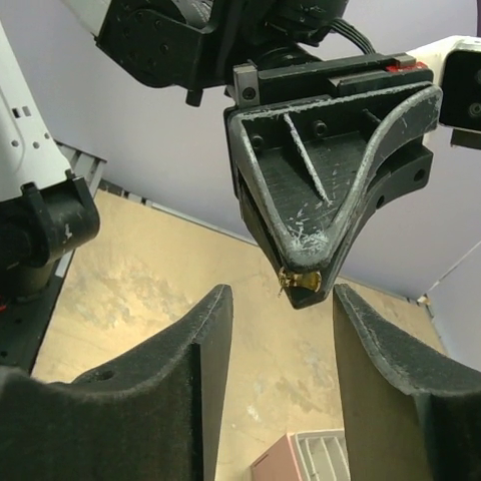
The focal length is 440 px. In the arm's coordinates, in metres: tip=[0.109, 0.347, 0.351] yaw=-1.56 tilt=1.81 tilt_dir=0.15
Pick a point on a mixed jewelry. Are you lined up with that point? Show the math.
Mixed jewelry: pixel (300, 284)
Spot straight below the gripper: (282, 292)
Error right in the picture ≈ 0.004 m
Error up in the picture ≈ 0.001 m
Picture right, in the arm's axes = (cos(yaw), sin(yaw)) = (cos(-1.56), sin(-1.56)) = (0.011, -1.000)
Picture up, in the arm's axes = (-sin(yaw), cos(yaw)) = (1.000, 0.011)
Move = error right * picture right + error up * picture up = 0.004 * (0.011, -1.000) + 0.001 * (1.000, 0.011) = (0.001, -0.004) m
Goal = tip + move = (0.109, 0.347) + (0.001, -0.004) = (0.110, 0.343) m
Distance to move = sqrt(0.001^2 + (-0.004)^2) = 0.004 m
Lined up (within 0.02 m)? 0.004 < 0.02, so yes
